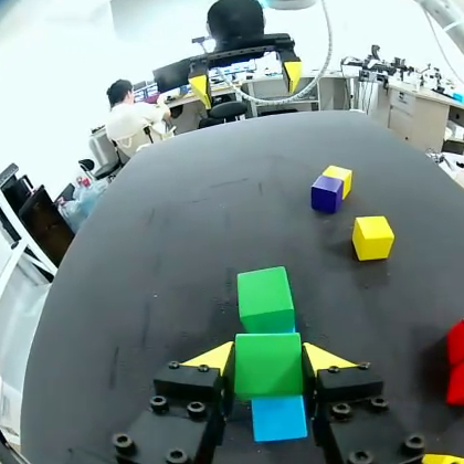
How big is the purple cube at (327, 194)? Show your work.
Real size ≈ 3.4 cm
Edges: (312, 193), (342, 195)
Size in pixels = √((342 - 312)² + (195 - 193)²) = 30 px
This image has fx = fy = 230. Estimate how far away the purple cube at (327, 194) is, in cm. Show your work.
Distance = focal length · real size / size in pixels = 230 · 3.4 / 30 = 26.1 cm
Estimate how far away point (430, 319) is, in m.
0.161
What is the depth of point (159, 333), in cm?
18.5
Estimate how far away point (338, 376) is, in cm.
7.7
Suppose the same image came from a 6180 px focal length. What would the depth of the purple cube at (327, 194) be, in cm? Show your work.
Distance = focal length · real size / size in pixels = 6180 · 3.4 / 30 = 700.4 cm
